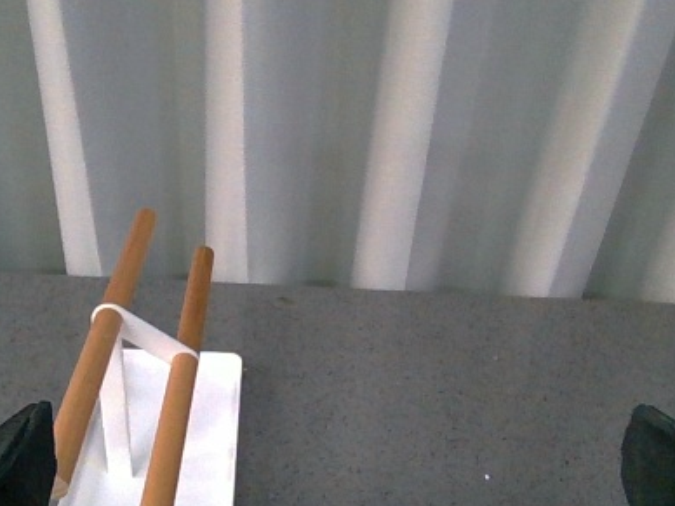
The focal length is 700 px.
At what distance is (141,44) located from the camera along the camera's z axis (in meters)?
0.58

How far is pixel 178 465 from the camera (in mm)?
309

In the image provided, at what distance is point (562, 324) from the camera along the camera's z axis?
0.67 meters

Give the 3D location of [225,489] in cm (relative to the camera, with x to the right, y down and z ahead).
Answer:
(-7.4, 15.6, 44.6)

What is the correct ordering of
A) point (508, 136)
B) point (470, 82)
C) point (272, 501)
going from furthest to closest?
1. point (508, 136)
2. point (470, 82)
3. point (272, 501)

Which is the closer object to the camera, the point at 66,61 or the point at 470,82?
the point at 66,61

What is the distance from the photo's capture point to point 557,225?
67.4cm

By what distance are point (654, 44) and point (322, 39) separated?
26.4 centimetres

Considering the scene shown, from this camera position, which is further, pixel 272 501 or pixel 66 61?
pixel 66 61

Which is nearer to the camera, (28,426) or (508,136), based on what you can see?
(28,426)

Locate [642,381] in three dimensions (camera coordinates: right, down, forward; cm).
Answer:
(25.6, 10.9, 60.4)

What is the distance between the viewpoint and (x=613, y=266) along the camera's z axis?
732 mm

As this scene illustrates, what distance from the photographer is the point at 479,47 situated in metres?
0.59

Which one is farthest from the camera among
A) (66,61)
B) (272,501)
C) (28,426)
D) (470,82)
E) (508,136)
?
(508,136)

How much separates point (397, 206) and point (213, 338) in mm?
206

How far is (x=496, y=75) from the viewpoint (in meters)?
0.61

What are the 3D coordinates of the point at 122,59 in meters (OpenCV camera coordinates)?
(-0.182, -0.163, 0.578)

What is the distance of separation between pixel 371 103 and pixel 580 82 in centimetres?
17.6

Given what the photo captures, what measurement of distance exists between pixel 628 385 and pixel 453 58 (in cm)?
30.8

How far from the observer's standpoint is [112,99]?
58.5 centimetres

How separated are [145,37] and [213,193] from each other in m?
0.15

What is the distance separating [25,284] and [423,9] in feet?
1.42

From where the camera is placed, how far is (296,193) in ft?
2.15
